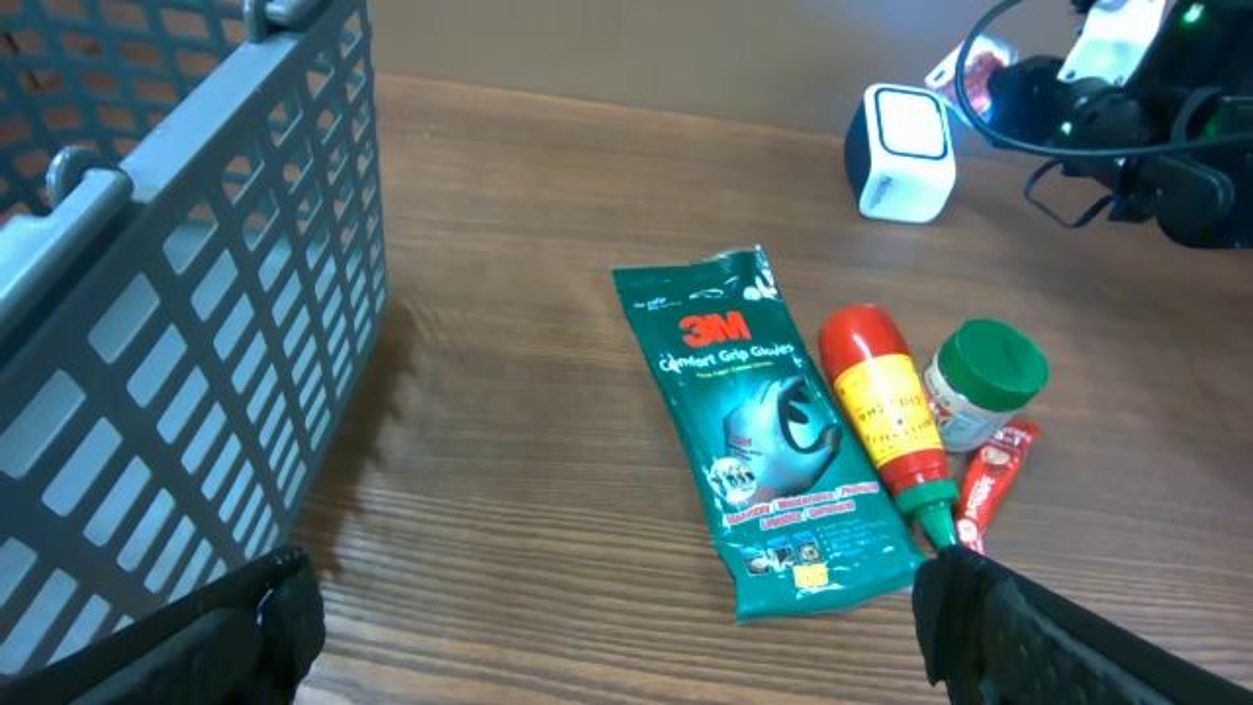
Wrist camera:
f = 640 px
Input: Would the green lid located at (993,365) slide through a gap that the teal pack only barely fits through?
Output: Yes
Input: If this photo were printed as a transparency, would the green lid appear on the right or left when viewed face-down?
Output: Left
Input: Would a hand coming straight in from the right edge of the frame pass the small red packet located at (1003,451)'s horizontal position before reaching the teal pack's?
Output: Yes
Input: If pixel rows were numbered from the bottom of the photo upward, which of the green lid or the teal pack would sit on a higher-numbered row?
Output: The green lid
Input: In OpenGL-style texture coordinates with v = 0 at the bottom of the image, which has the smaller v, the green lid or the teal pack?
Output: The teal pack
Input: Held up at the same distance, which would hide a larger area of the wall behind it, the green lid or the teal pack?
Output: The teal pack
